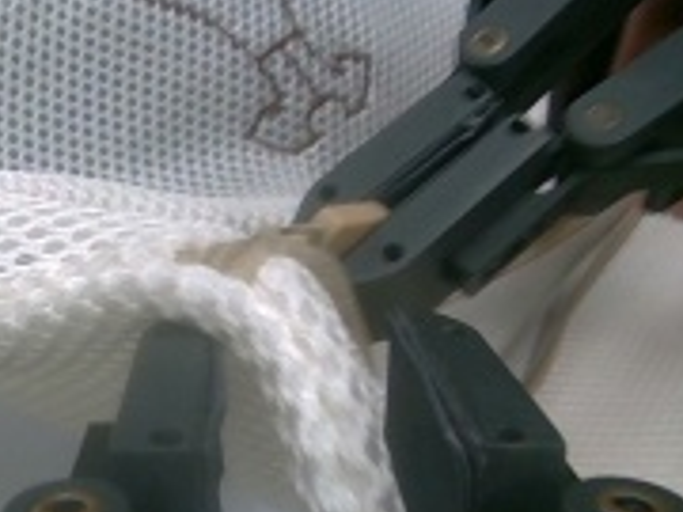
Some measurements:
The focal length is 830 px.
Operator: If you measured straight from pixel (146, 85) to pixel (104, 506) with a ruler, what would you get in cm?
Robot: Approximately 17.6 cm
Operator: Check if pixel (104, 506) is closer to camera than pixel (601, 457). Write 1 for yes and 0 for no.
Robot: 1
Operator: Q: distance between pixel (153, 487) and pixel (225, 85) in cm?
Robot: Approximately 17.9 cm
Operator: camera to pixel (225, 85) distance pls
Answer in cm.
Robot: Approximately 23.5 cm
Operator: Find the distance between pixel (146, 85) and the camera. Answer in cm.
Robot: Approximately 22.4 cm
